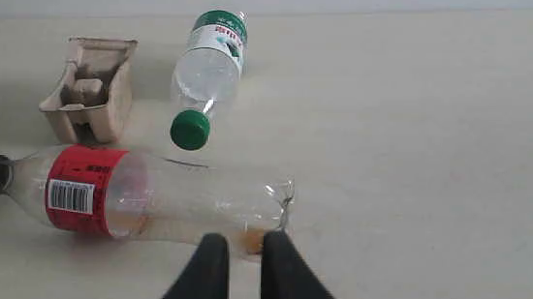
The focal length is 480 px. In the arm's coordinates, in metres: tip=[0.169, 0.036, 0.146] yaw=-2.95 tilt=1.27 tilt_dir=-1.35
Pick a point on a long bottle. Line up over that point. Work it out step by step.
Long bottle: pixel (133, 198)
Going straight down, the gripper lands: below the picture
Gap right in the picture ≈ -0.091 m
Gap up in the picture ≈ 0.175 m
Picture right, in the arm's axes = (cos(yaw), sin(yaw)) = (cos(-2.95), sin(-2.95)) = (-0.982, -0.190)
Picture up, in the arm's axes = (-sin(yaw), cos(yaw)) = (0.190, -0.982)
Move = gap right × picture right + gap up × picture up = -0.091 × (-0.982, -0.190) + 0.175 × (0.190, -0.982) = (0.123, -0.155) m
New position = tip + move = (0.169, 0.036) + (0.123, -0.155) = (0.292, -0.119) m
Distance to move = √(0.123² + (-0.155)²) = 0.198 m
Lined up already (within 0.02 m)? 0.198 ≥ 0.02, so no
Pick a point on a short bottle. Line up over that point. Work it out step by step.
Short bottle: pixel (207, 75)
Going straight down, the gripper lands: below the picture
Gap right in the picture ≈ -0.044 m
Gap up in the picture ≈ 0.315 m
Picture right, in the arm's axes = (cos(yaw), sin(yaw)) = (cos(-2.95), sin(-2.95)) = (-0.982, -0.190)
Picture up, in the arm's axes = (-sin(yaw), cos(yaw)) = (0.190, -0.982)
Move = gap right × picture right + gap up × picture up = -0.044 × (-0.982, -0.190) + 0.315 × (0.190, -0.982) = (0.103, -0.301) m
New position = tip + move = (0.169, 0.036) + (0.103, -0.301) = (0.272, -0.265) m
Distance to move = √(0.103² + (-0.301)²) = 0.318 m
Lined up already (within 0.02 m)? 0.318 ≥ 0.02, so no
